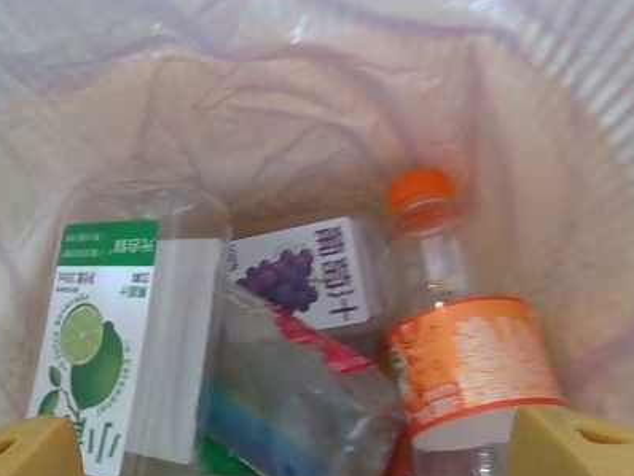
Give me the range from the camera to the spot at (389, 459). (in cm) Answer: 24.6 cm
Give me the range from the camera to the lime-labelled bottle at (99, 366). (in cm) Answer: 22.5 cm
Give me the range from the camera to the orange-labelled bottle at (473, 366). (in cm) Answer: 22.0 cm
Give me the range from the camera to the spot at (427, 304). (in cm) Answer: 27.2 cm
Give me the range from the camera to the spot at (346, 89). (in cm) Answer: 22.9 cm
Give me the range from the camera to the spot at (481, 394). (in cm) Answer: 21.6 cm
